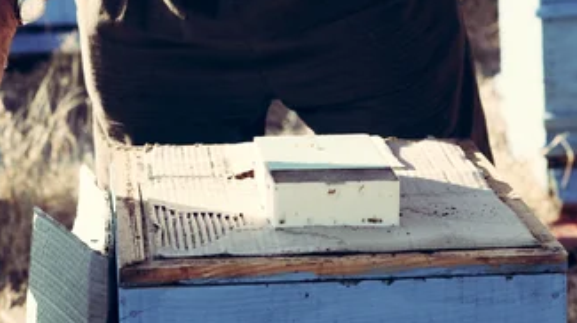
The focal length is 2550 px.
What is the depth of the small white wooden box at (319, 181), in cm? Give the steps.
Endpoints: (255, 167), (403, 167)
True size ~ 14.1 cm
Apparent size = 403 - 255 = 148 px
Depth = focal length * true size / apparent size = 2550 * 14.1 / 148 = 242.9 cm
